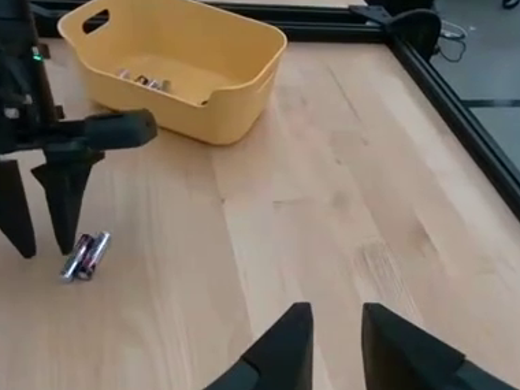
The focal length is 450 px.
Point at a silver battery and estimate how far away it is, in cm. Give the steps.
Location: (85, 241)
Edges: (63, 281), (88, 235)
Size in the image = √((88 - 63)² + (281 - 235)²) = 52 px
Actual size ≈ 4.0 cm
Depth = focal length × actual size / size in the image = 450 × 4.0 / 52 = 34.6 cm
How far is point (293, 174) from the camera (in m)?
0.446
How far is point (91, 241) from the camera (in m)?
0.351
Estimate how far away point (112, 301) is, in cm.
32.7
